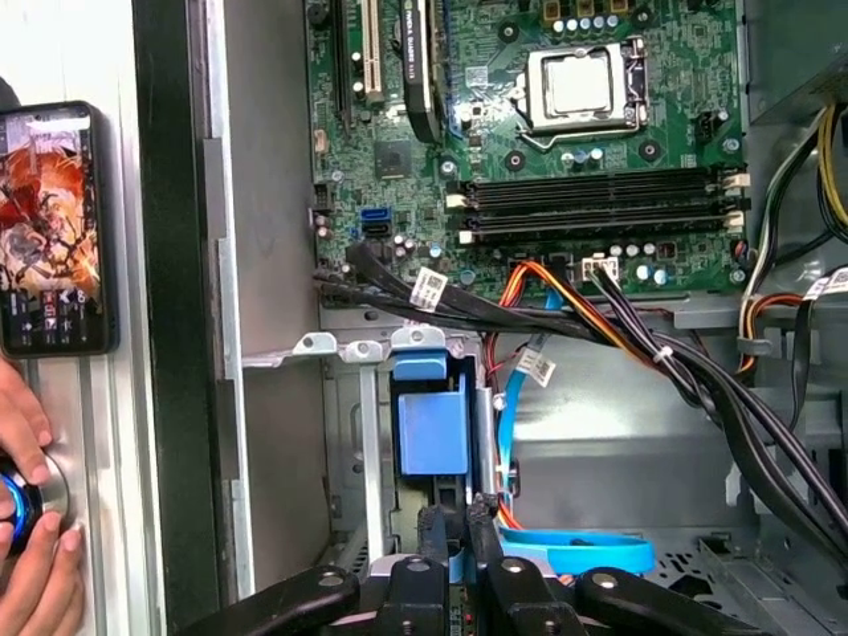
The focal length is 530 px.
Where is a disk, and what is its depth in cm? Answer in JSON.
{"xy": [432, 431], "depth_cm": 16.8}
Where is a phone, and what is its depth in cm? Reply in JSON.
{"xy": [51, 225], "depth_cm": 34.5}
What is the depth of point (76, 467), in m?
0.360
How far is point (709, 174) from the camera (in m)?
0.282
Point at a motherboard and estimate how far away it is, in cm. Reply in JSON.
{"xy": [558, 146], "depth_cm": 30.0}
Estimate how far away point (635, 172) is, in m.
0.290
